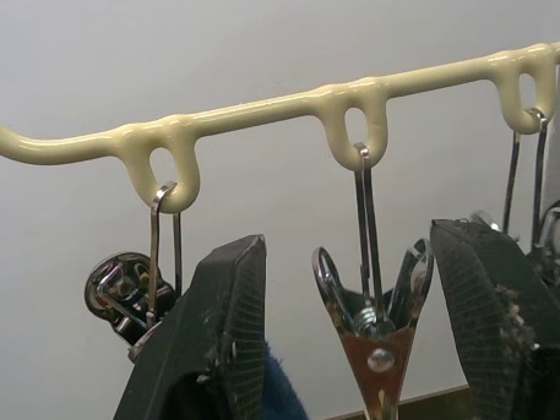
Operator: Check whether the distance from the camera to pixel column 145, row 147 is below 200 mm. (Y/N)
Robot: Y
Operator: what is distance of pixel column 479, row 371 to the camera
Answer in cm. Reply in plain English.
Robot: The depth of pixel column 479, row 371 is 7.4 cm.
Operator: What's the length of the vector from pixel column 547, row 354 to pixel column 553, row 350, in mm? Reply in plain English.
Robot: A straight line from pixel column 547, row 354 to pixel column 553, row 350 would be 1 mm long.
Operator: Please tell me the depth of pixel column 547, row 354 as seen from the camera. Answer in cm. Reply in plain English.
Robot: The camera sees pixel column 547, row 354 at a depth of 6.2 cm.
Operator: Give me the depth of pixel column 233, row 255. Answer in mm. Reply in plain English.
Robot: From the lens, pixel column 233, row 255 is about 89 mm away.
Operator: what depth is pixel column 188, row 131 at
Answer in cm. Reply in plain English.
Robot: From where the picture was taken, pixel column 188, row 131 is about 14.1 cm away.
